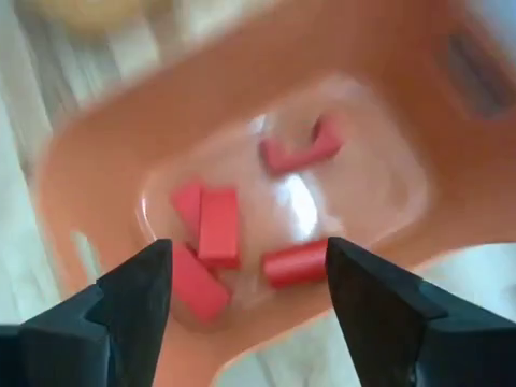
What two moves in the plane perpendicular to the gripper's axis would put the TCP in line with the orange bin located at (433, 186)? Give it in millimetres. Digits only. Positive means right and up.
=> [+161, -31]
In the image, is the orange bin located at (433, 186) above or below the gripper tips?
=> above
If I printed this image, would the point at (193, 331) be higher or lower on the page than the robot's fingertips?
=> lower
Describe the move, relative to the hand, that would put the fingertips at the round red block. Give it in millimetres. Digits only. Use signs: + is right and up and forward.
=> [+49, -81, +126]
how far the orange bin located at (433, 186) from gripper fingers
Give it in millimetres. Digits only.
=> 227
